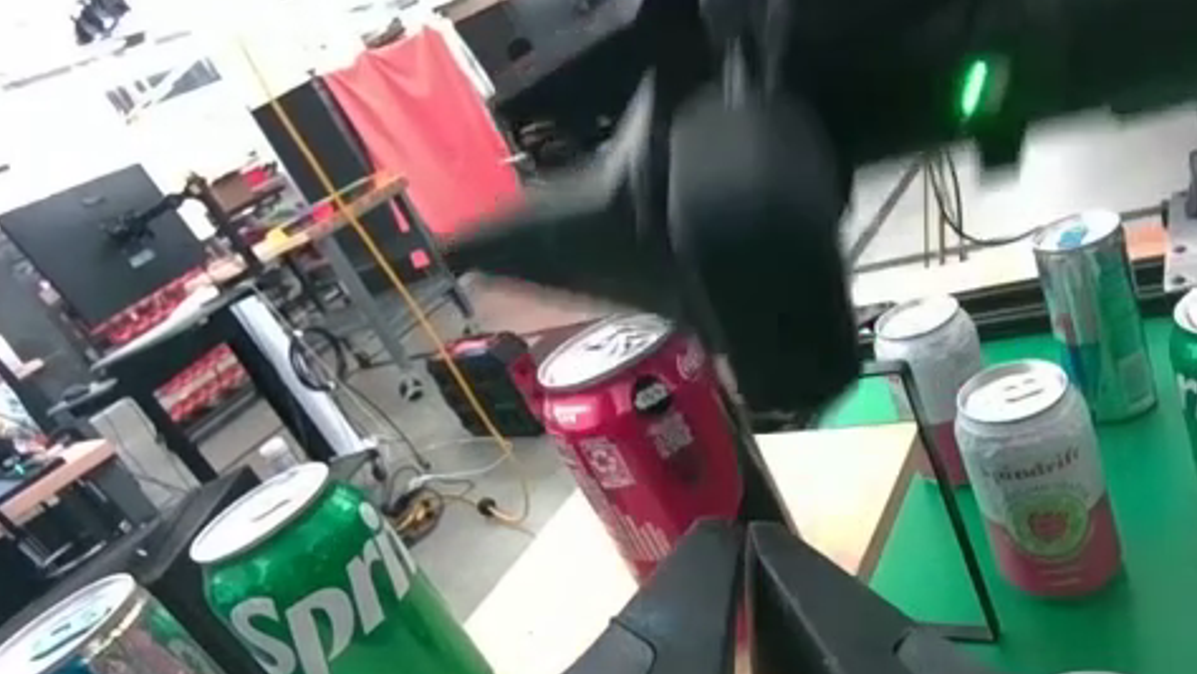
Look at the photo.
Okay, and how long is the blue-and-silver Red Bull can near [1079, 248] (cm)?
14.0

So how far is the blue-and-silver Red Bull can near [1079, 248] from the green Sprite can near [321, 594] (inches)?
18.3

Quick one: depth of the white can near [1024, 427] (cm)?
40.0

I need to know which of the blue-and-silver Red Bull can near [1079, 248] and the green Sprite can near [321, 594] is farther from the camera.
blue-and-silver Red Bull can

